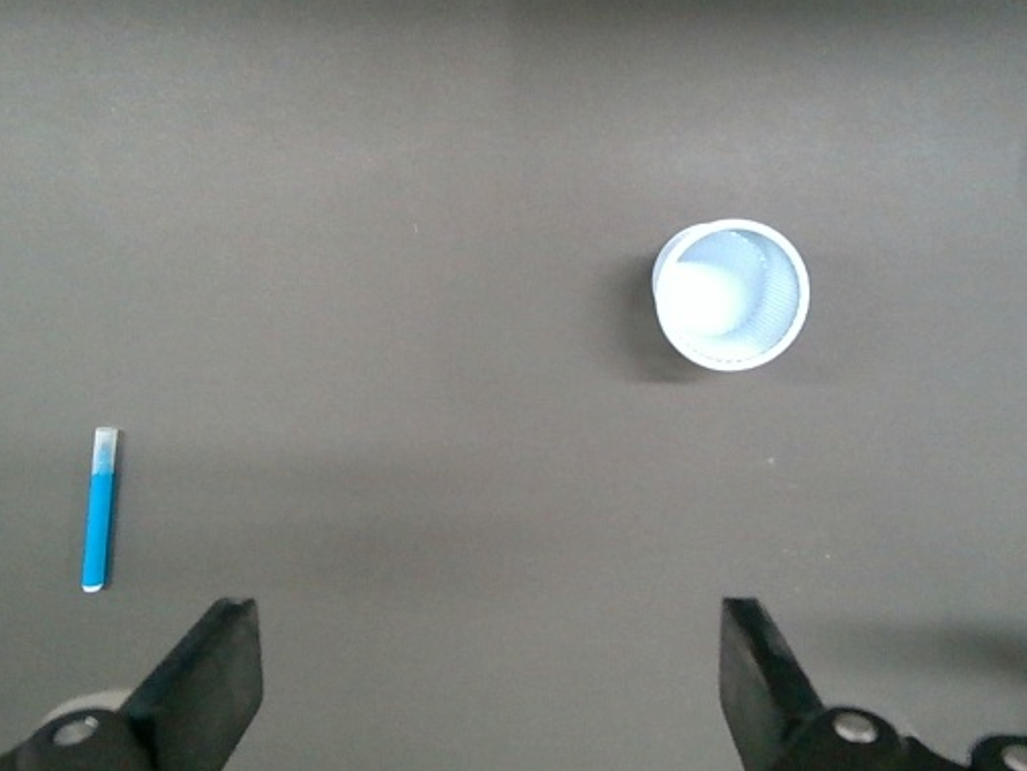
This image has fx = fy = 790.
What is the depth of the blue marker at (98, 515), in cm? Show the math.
Physical span ≈ 13.3 cm
Endpoints: (92, 591), (106, 427)
Apparent span = sqrt((106 - 92)^2 + (591 - 427)^2) = 165 px
Distance = focal length * physical span / apparent span = 790 * 13.3 / 165 = 63.7 cm
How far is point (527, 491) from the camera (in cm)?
59.5
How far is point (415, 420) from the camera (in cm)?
59.3
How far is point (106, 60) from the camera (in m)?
0.57
